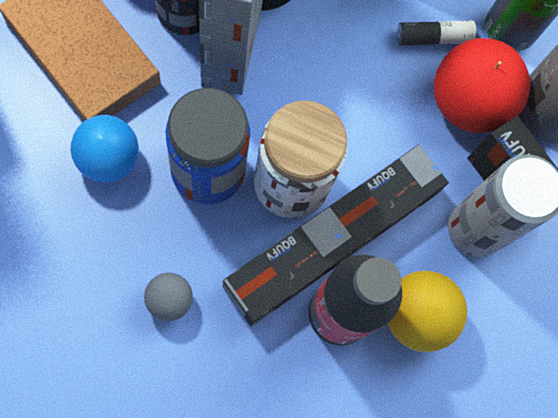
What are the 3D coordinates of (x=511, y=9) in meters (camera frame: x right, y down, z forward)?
(0.204, -0.176, 0.725)

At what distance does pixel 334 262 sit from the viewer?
2.229 ft

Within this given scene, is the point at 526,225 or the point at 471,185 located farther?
the point at 471,185

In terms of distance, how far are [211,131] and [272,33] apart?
190 millimetres

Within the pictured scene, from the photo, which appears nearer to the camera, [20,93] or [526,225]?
[526,225]

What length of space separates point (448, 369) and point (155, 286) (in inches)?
10.12

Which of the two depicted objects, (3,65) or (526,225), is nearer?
(526,225)

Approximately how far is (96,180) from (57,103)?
0.305 ft

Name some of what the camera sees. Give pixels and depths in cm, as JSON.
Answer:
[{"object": "bottle", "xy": [356, 300], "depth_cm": 56.4}, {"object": "ball", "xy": [168, 296], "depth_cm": 65.8}]

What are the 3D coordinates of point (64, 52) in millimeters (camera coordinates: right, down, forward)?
(-187, -136, 717)

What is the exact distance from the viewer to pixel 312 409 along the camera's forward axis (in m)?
0.683

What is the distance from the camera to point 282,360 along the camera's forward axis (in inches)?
27.21

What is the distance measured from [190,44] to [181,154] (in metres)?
0.182

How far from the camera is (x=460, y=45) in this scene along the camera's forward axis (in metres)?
0.717

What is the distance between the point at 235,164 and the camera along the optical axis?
2.075 ft

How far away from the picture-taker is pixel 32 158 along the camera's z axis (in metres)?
0.718

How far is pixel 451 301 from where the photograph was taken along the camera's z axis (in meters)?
0.650

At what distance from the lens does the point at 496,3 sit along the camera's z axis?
0.754m
